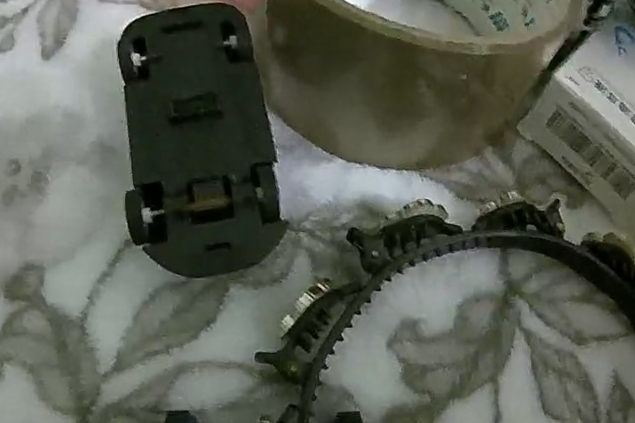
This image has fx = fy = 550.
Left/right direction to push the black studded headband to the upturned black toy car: left.
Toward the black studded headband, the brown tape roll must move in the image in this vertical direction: down.
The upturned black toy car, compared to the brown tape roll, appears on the left side in the image.
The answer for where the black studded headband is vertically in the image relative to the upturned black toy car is down.
